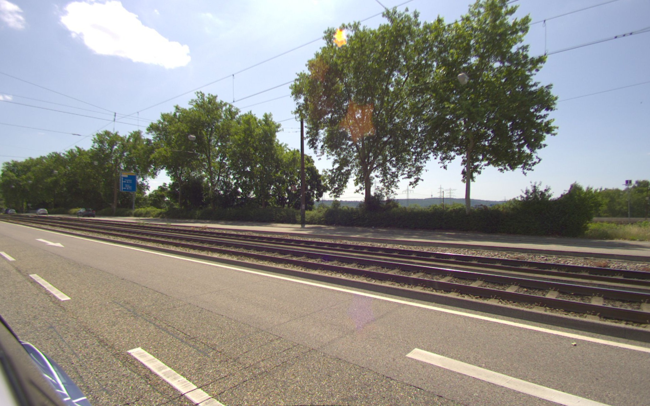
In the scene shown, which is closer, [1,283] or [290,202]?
[1,283]

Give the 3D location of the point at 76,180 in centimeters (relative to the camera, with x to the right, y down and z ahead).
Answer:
(-5565, -469, 7710)

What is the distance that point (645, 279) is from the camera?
25.6 feet

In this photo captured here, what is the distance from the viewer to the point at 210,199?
4570 centimetres

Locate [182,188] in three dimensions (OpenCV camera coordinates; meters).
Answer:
(-21.07, -1.95, 52.02)

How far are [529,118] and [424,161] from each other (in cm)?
881

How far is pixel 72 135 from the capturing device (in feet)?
64.4

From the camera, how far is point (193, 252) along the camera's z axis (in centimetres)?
1202

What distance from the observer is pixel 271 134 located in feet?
127

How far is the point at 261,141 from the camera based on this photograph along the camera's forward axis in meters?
37.9

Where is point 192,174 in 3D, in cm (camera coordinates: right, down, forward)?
(-1892, -397, 5022)

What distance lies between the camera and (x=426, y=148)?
27.8m

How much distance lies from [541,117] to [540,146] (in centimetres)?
180

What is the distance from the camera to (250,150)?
4140 centimetres

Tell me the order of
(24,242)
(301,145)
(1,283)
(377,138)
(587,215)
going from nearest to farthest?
(1,283) → (24,242) → (587,215) → (377,138) → (301,145)

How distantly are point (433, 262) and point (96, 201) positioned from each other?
83.0 meters

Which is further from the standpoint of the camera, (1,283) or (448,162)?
(448,162)

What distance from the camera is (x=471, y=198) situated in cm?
2503

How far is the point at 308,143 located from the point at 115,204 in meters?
53.2

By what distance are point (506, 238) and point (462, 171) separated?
1032 centimetres

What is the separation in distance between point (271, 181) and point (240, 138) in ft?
23.8

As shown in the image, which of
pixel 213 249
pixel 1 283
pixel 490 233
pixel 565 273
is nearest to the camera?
pixel 1 283

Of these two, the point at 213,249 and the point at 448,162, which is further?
the point at 448,162
